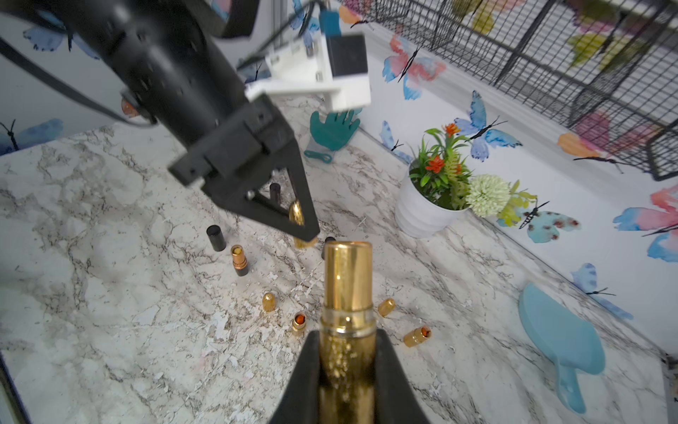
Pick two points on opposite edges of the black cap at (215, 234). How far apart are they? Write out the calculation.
True span ~ 4.4 cm
Edge pixels: (211, 225), (222, 250)
Span in pixels = sqrt((222 - 211)**2 + (250 - 225)**2) = 27 px
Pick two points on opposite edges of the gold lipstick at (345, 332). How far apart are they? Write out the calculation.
True span ~ 1.8 cm
Edge pixels: (320, 332), (375, 333)
Span in pixels = sqrt((375 - 320)**2 + (333 - 332)**2) = 55 px
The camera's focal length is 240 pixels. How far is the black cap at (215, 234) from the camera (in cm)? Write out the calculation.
Depth = focal length * true span / span in pixels = 240 * 4.4 / 27 = 39.1 cm
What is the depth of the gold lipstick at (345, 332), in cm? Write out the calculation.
Depth = focal length * true span / span in pixels = 240 * 1.8 / 55 = 7.9 cm
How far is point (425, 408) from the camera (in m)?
0.328
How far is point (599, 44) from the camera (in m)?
0.353
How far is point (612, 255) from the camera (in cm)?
46.8
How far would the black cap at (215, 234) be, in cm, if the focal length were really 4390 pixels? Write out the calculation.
Depth = focal length * true span / span in pixels = 4390 * 4.4 / 27 = 715.4 cm
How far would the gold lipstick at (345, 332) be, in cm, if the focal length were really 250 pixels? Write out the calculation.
Depth = focal length * true span / span in pixels = 250 * 1.8 / 55 = 8.2 cm
